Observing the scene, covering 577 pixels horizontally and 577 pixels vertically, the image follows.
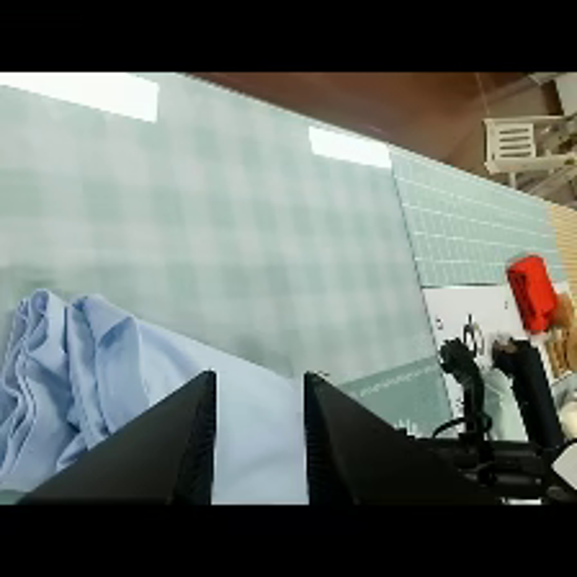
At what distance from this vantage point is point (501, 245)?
1.422m

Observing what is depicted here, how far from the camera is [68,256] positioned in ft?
1.606

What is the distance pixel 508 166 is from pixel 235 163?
13.187 ft

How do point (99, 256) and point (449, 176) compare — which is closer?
point (99, 256)

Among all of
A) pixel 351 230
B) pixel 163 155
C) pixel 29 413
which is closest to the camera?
pixel 29 413

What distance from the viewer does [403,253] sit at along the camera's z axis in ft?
3.234

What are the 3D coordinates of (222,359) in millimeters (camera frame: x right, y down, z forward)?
(-42, 55, 563)

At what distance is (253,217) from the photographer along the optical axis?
69.6 cm

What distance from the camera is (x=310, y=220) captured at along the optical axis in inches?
31.05

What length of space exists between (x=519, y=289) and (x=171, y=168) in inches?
42.01

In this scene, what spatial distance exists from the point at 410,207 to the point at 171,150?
0.561 meters

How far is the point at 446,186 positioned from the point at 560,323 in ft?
1.913

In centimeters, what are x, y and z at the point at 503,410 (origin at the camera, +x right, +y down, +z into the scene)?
(38.2, 18.4, 100.8)

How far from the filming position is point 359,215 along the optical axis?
899mm

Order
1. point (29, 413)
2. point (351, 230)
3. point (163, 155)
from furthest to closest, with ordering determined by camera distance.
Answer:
1. point (351, 230)
2. point (163, 155)
3. point (29, 413)

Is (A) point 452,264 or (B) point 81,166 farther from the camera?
(A) point 452,264

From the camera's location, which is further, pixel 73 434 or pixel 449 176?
pixel 449 176

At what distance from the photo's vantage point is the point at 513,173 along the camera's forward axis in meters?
4.363

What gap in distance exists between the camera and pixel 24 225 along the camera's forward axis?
46.6 centimetres

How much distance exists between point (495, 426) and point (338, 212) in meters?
0.452

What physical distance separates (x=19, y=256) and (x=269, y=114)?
1.364 ft

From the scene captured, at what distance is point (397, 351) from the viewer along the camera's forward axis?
35.12 inches

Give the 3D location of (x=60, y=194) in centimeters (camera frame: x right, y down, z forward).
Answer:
(-16.8, -8.4, 49.8)
